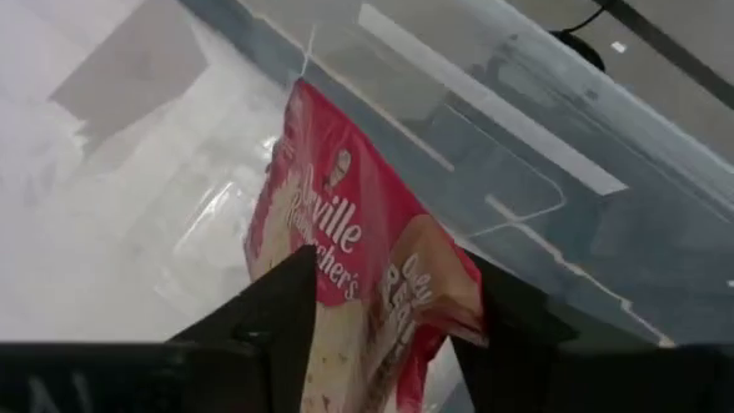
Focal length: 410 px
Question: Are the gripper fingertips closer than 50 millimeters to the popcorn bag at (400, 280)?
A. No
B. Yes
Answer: B

